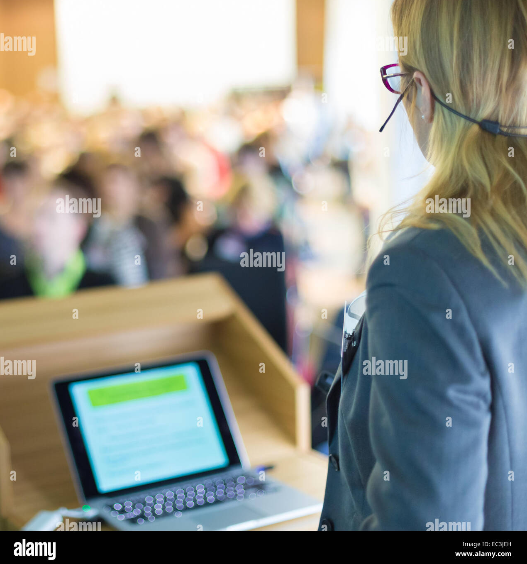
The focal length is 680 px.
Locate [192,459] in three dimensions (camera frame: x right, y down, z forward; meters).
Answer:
(-0.14, 0.35, 1.37)

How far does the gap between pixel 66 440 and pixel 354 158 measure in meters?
4.23

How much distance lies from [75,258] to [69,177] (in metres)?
0.58

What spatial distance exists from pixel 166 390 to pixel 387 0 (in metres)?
3.25

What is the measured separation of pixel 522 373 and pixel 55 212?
2.68 metres

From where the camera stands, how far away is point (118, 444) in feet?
4.33

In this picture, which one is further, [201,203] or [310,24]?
[310,24]

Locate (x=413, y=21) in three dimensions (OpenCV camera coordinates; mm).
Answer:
(166, -288, 757)

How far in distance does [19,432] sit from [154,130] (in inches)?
208

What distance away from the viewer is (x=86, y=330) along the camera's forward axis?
4.83ft

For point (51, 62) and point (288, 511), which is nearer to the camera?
point (288, 511)

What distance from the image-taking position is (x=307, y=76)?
1026 centimetres

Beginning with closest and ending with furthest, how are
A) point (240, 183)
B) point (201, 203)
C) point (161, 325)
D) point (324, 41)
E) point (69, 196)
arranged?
1. point (161, 325)
2. point (69, 196)
3. point (240, 183)
4. point (201, 203)
5. point (324, 41)

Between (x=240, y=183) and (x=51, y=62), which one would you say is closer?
(x=240, y=183)

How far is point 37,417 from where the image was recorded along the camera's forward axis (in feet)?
4.73

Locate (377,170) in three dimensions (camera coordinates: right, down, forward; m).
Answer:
(0.69, -0.67, 4.14)

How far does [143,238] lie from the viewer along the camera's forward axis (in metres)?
3.52

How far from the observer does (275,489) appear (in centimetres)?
134

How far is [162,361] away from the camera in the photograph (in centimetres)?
141

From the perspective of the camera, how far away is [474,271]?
680 mm

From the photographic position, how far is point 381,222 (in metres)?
0.77

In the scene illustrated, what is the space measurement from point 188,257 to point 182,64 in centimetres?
721

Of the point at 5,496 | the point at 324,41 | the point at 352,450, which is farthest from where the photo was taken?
the point at 324,41
